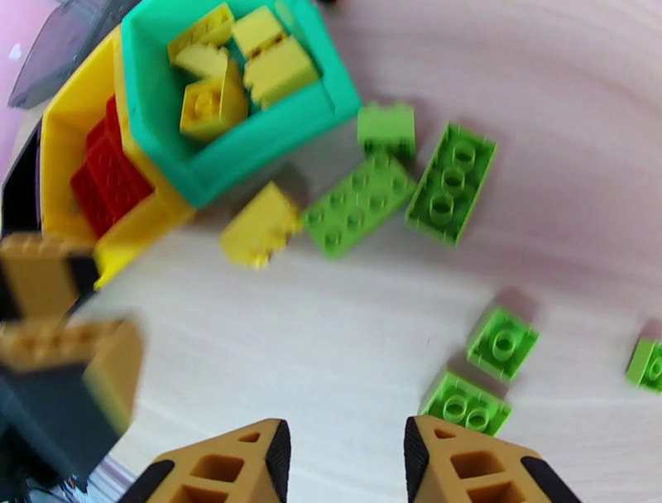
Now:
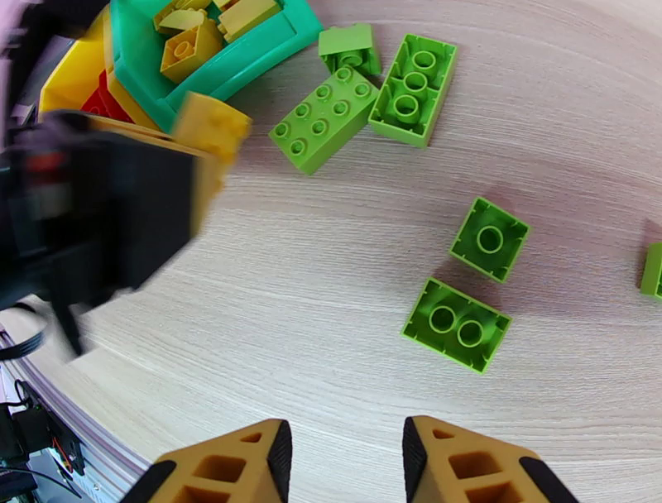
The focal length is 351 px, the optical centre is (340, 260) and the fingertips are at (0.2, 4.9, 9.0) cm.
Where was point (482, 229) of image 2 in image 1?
[500, 336]
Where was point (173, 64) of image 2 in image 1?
[195, 124]
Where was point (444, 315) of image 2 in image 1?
[457, 405]
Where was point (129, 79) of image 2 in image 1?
[147, 143]
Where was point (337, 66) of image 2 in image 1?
[373, 147]
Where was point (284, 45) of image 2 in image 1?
[319, 122]
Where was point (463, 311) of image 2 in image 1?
[473, 403]
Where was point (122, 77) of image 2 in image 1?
[139, 139]
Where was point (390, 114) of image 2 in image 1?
[426, 211]
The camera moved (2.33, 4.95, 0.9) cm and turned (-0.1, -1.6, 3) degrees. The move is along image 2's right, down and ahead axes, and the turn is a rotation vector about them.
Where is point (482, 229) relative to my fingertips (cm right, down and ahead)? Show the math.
Match in image 1: (500, 336)
Lens distortion: too large to triangulate
Estimated depth ≈ 15.5 cm
Right of the camera ≈ 6.7 cm
Down from the camera ≈ -1.5 cm
From the fingertips = (right, down, depth) - fingertips = (6.7, -1.5, 15.5) - (0.2, 4.9, 9.0) = (6.5, -6.4, 6.5) cm
Between the fingers? no
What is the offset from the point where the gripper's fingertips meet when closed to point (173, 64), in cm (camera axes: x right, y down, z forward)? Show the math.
Match in image 1: (195, 124)
Lens distortion: too large to triangulate
Estimated depth ≈ 18.4 cm
Right of the camera ≈ -11.3 cm
Down from the camera ≈ -13.2 cm
From the fingertips = (right, down, depth) - fingertips = (-11.3, -13.2, 18.4) - (0.2, 4.9, 9.0) = (-11.5, -18.1, 9.4) cm
Between the fingers? no
